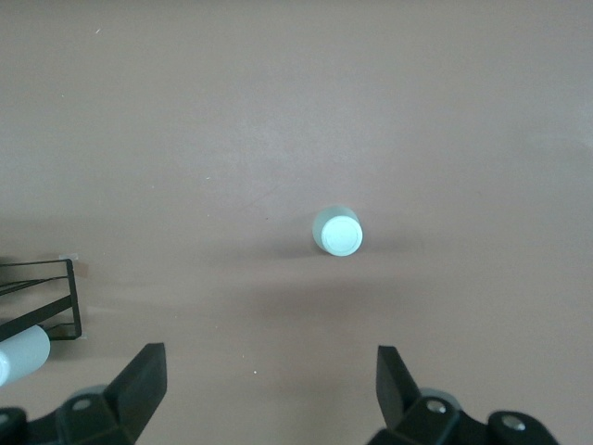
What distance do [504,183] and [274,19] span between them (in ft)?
1.441

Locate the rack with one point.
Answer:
(42, 302)

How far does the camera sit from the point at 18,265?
0.575m

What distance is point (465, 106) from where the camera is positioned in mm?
554

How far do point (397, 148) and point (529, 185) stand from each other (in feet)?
0.729

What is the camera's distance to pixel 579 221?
57.4 centimetres

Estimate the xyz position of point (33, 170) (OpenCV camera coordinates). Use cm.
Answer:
(-41.9, -8.5, 56.1)

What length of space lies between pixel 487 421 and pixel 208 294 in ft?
1.725

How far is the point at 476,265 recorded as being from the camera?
581 millimetres

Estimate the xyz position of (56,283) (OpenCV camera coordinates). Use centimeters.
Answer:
(-39.5, 9.6, 57.8)

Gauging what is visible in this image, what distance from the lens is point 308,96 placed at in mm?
552

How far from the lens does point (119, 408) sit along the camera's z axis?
0.113m

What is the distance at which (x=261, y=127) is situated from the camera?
55.6 cm

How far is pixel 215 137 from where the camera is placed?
0.558 metres

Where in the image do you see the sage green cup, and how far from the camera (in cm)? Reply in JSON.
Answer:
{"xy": [338, 231], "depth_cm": 48.8}

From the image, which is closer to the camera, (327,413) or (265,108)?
(265,108)

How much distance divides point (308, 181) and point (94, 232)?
1.157 feet

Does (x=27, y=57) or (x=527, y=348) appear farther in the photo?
(x=527, y=348)
